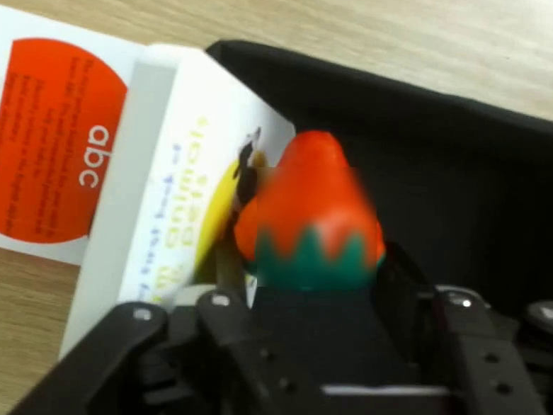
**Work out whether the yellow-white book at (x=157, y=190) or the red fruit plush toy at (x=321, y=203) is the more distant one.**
The red fruit plush toy

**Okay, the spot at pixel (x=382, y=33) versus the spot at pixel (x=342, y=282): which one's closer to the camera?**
The spot at pixel (x=342, y=282)

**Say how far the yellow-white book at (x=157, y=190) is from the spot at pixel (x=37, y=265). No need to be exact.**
About 12 cm

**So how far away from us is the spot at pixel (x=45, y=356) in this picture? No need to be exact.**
About 21 cm

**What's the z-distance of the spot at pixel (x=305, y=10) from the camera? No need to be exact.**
About 22 cm

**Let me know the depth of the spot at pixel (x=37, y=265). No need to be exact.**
About 21 cm

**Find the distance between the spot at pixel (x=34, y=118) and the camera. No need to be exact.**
About 19 cm

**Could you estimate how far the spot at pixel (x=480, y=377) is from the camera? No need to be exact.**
About 10 cm

